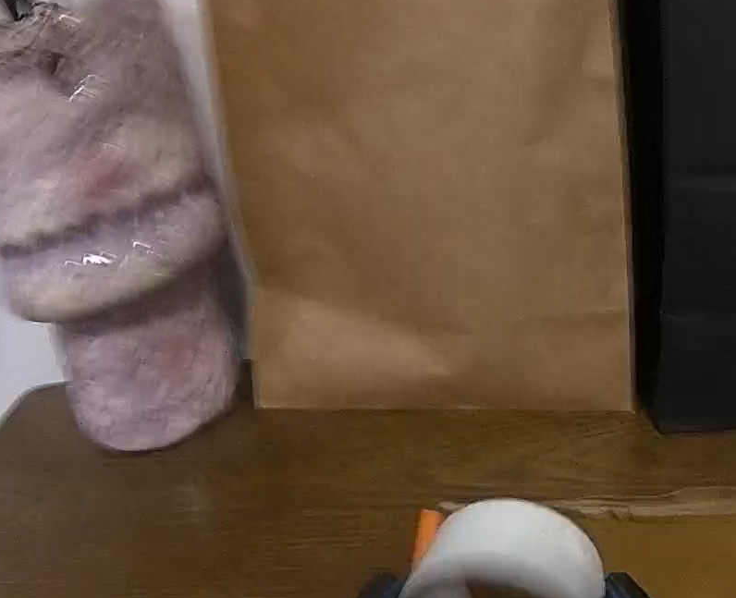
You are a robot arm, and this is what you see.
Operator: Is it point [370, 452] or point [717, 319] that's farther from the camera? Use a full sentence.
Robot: Comparing point [370, 452] with point [717, 319], the object at greater depth is point [370, 452].
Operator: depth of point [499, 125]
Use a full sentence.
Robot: The distance from the camera to point [499, 125] is 0.30 m.
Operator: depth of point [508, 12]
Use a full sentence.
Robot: The range from the camera to point [508, 12] is 0.29 m.
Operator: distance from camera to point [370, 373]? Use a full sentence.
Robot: Measured from the camera, point [370, 373] is 0.36 m away.
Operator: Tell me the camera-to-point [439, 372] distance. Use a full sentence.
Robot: The z-distance from the camera to point [439, 372] is 0.35 m.
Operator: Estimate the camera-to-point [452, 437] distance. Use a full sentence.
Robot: Along the camera's viewing axis, point [452, 437] is 0.34 m out.
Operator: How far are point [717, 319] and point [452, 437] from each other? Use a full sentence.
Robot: The 3D distance between point [717, 319] and point [452, 437] comes to 0.14 m.
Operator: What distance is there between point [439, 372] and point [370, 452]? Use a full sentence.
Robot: The distance separating point [439, 372] and point [370, 452] is roughly 0.05 m.
